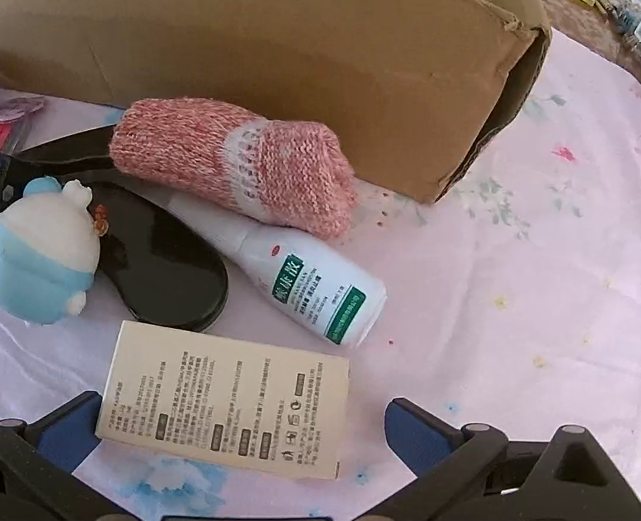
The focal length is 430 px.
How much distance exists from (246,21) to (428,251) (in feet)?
0.391

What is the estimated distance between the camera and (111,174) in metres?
0.173

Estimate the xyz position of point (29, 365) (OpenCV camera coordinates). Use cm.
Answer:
(-11.2, 4.0, 14.0)

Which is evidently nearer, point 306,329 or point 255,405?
point 255,405

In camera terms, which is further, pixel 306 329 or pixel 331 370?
pixel 306 329

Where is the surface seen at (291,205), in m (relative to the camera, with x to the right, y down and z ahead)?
(-0.009, -0.017, 0.133)

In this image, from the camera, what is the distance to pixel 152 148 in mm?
130

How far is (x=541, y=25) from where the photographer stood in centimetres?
11.0

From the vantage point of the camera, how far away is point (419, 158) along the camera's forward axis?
17.5cm

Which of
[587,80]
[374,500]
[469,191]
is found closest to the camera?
[374,500]

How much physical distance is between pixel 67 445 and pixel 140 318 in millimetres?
63

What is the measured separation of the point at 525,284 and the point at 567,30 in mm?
320

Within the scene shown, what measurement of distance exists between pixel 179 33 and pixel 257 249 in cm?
8.8

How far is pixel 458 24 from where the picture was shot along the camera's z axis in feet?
0.376

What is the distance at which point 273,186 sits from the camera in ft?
0.428

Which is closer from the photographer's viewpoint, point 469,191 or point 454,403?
point 454,403

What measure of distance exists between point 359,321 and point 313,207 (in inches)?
1.62

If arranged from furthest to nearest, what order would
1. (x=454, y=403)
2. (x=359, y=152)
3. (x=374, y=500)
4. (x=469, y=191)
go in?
(x=469, y=191), (x=359, y=152), (x=454, y=403), (x=374, y=500)

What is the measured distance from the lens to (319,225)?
0.461 ft

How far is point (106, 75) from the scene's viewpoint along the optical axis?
17.6cm

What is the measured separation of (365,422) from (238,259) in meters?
0.076

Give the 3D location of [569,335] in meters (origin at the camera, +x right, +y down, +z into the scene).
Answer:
(0.121, 0.032, 0.185)

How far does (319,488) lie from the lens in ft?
0.460
